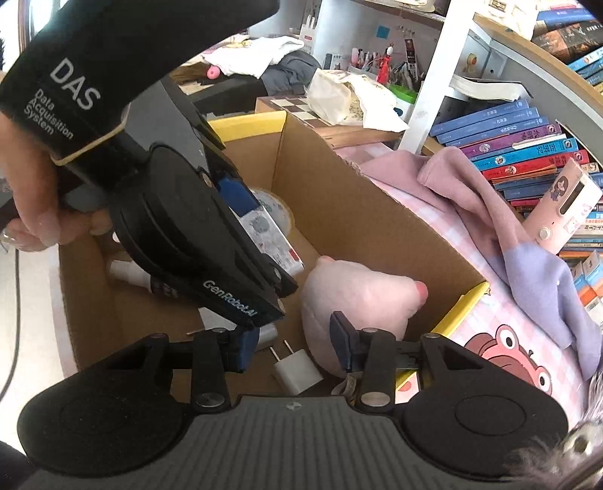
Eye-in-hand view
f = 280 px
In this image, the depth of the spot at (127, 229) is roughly 74 millimeters.
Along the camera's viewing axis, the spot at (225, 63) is 564 millimeters out.
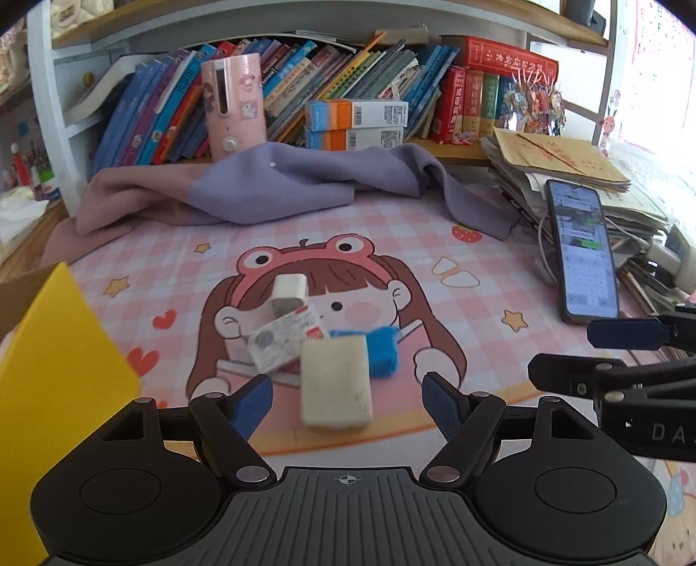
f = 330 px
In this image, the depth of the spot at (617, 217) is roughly 284 millimeters.
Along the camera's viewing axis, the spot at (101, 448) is 57 millimeters out.
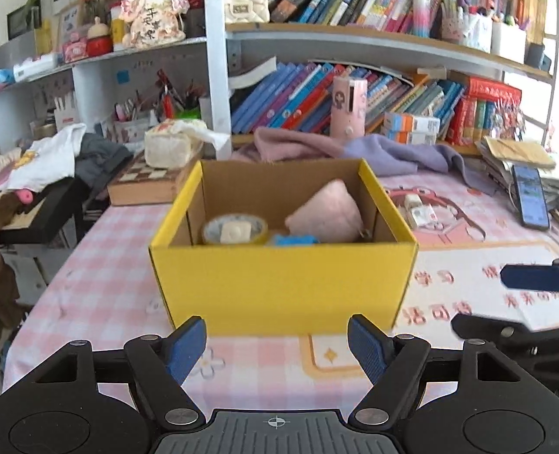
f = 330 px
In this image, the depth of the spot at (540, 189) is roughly 538 millimeters.
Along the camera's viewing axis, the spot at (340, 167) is 449 millimeters out.
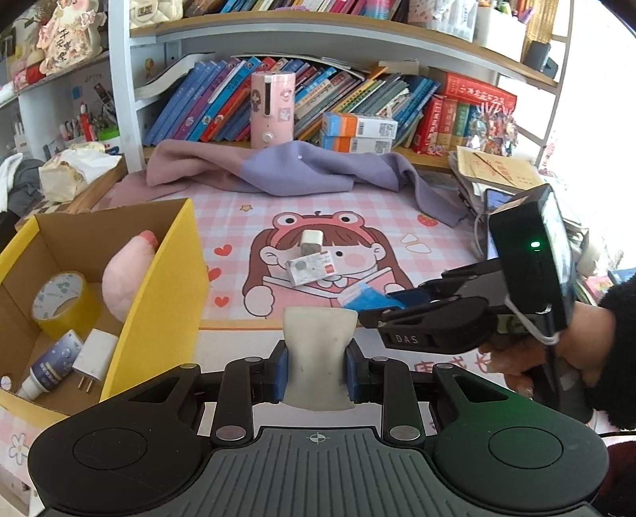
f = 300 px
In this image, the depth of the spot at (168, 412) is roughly 63 millimeters.
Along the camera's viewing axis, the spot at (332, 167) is 501 millimeters out.
